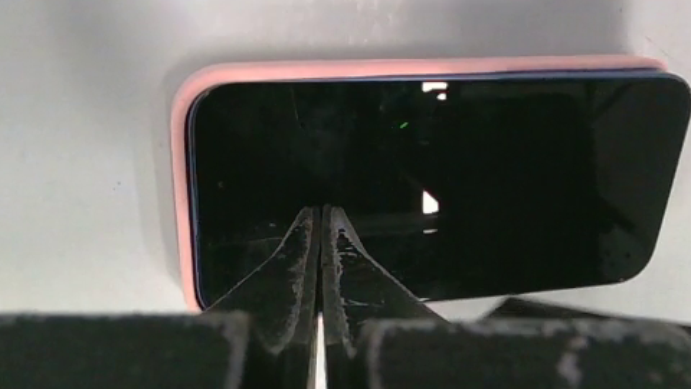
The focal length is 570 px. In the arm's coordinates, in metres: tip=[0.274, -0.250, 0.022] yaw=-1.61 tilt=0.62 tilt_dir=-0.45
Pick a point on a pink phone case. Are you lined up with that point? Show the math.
Pink phone case: at (182, 183)
Spot straight below the gripper: (302, 199)
Error right in the image ≈ -0.034 m
Error up in the image ≈ 0.015 m
Image right, in the arm's axes = (cos(yaw), sin(yaw)) = (cos(-1.61), sin(-1.61)) = (-0.039, -0.999)
Image up, in the arm's axes = (-sin(yaw), cos(yaw)) = (0.999, -0.039)
Move = error right × image right + error up × image up = -0.034 × (-0.039, -0.999) + 0.015 × (0.999, -0.039) = (0.016, 0.033) m
Goal = tip + move = (0.274, -0.250) + (0.016, 0.033) = (0.290, -0.217) m
Length of the move = √(0.016² + 0.033²) = 0.037 m
Lined up (within 0.02 m)? 0.037 ≥ 0.02, so no
